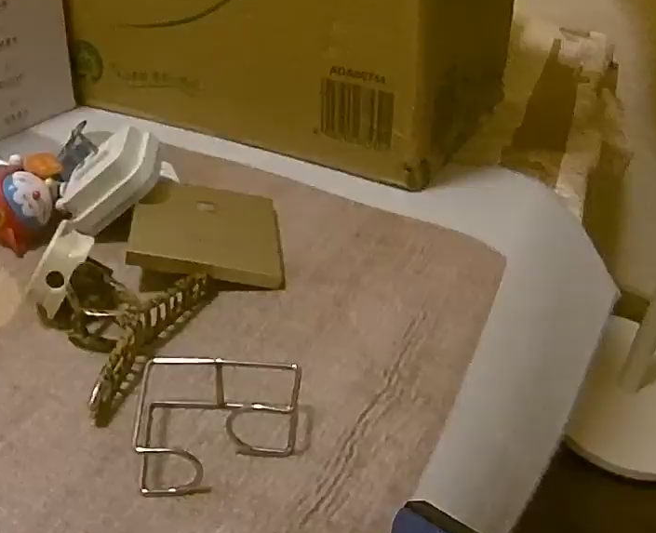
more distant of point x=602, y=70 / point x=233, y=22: point x=602, y=70
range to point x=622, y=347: 1046 mm
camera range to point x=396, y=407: 316 mm
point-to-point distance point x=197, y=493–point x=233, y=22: 339 mm
